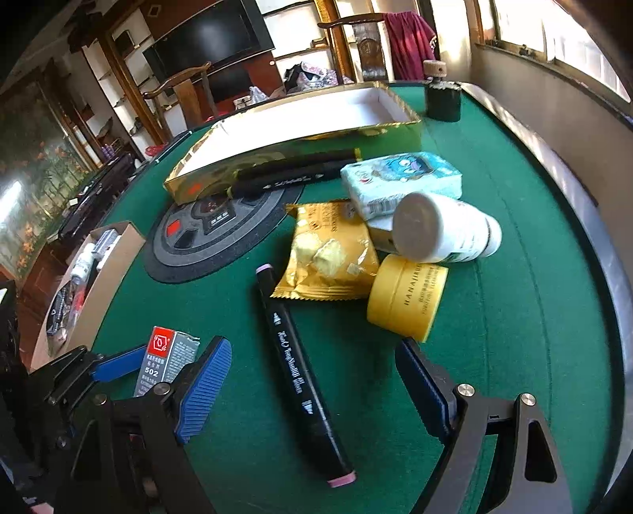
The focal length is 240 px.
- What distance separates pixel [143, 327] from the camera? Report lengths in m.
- 0.187 metres
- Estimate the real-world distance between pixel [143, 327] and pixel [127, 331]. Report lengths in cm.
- 3.1 centimetres
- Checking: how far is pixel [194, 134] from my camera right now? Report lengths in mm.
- 557 millimetres
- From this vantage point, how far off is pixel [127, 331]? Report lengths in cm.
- 19.1 centimetres
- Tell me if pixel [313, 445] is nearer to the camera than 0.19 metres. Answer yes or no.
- Yes
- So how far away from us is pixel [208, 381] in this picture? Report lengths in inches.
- 3.4 inches
